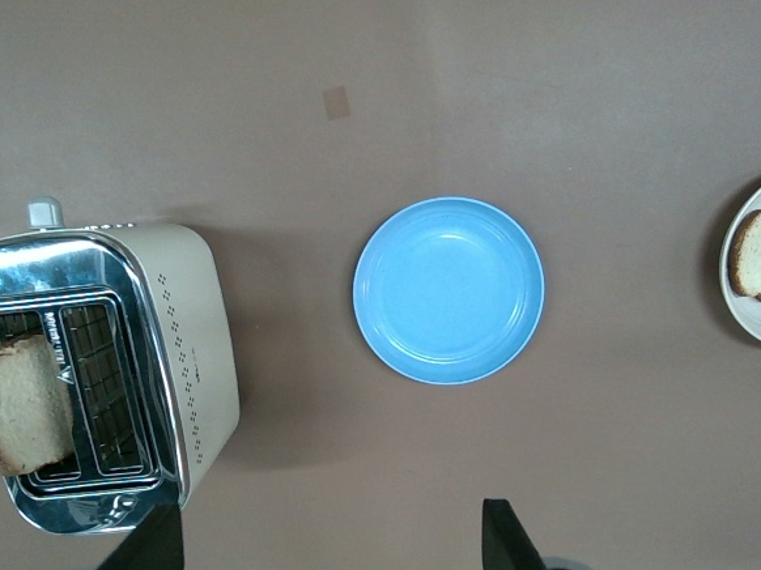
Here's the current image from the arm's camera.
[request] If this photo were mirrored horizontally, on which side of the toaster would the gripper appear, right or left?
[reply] Left
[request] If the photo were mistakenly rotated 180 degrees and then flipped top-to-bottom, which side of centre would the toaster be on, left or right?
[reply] Right
